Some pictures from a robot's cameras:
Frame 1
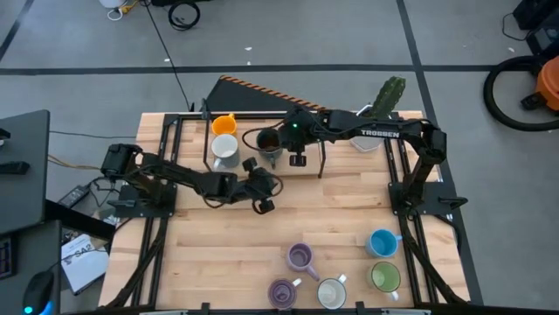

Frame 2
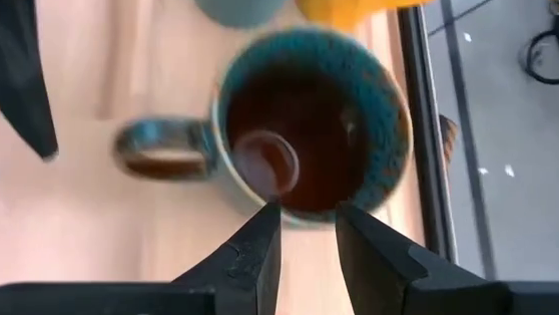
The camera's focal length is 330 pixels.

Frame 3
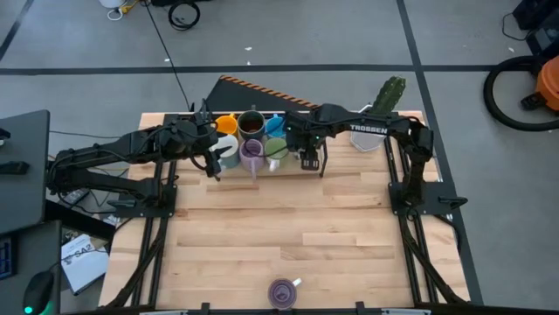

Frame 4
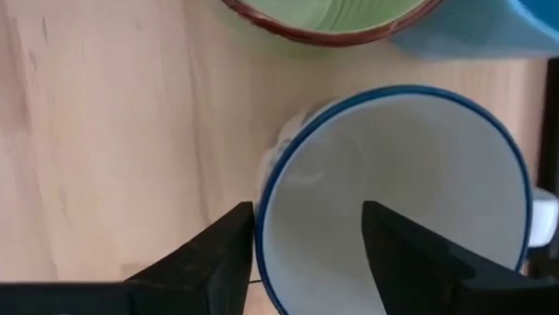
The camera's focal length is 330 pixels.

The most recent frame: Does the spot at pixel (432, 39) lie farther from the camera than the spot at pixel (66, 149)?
No
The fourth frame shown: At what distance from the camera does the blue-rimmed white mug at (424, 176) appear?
I'd say 13.0 cm.
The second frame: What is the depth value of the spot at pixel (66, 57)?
Estimated at 26.9 cm.
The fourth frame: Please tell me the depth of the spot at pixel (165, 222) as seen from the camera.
I'd say 24.3 cm.
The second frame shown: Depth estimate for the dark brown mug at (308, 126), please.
Roughly 21.7 cm from the viewpoint.
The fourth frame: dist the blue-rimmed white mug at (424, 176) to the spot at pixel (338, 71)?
I'd say 11.4 cm.
